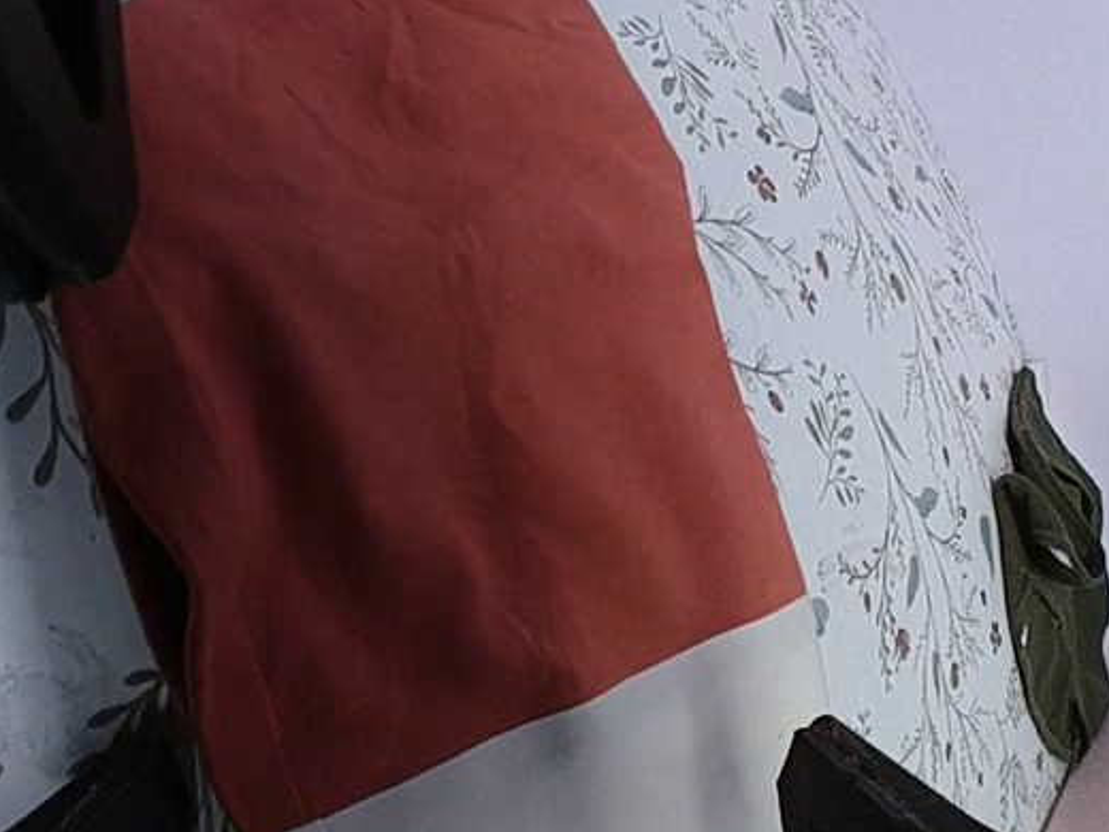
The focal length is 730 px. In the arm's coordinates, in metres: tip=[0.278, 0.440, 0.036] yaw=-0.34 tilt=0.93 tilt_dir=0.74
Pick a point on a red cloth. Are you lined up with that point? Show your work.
Red cloth: pixel (402, 374)
Going straight down, the gripper lands at: (399, 752)
Gap right in the picture ≈ -0.003 m
Gap up in the picture ≈ 0.068 m
Picture right, in the arm's axes = (cos(yaw), sin(yaw)) = (cos(-0.34), sin(-0.34)) = (0.943, -0.333)
Picture up, in the arm's axes = (-sin(yaw), cos(yaw)) = (0.333, 0.943)
Move = gap right · picture right + gap up · picture up = -0.003 · (0.943, -0.333) + 0.068 · (0.333, 0.943) = (0.020, 0.065) m
Target = tip + move = (0.278, 0.440) + (0.020, 0.065) = (0.298, 0.505) m
Distance to move = √(0.020² + 0.065²) = 0.068 m
Lined up (within 0.02 m)? 0.068 ≥ 0.02, so no
